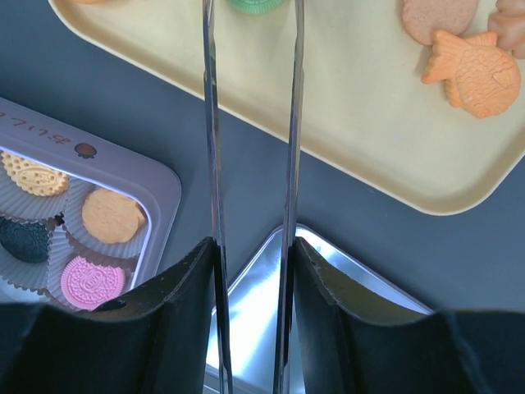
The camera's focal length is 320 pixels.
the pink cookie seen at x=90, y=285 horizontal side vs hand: left
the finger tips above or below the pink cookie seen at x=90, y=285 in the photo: above
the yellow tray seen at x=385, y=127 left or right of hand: right
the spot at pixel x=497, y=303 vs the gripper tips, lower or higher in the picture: lower
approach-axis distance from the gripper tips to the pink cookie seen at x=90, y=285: 2.6 cm
